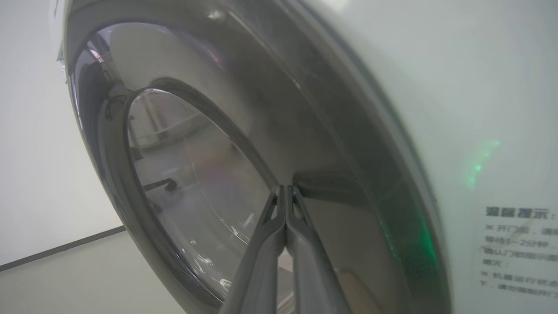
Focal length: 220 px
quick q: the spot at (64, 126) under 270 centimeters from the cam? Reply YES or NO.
YES
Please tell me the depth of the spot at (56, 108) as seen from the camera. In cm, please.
About 118.8 centimeters from the camera.
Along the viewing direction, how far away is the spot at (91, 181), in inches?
About 52.3 inches from the camera.
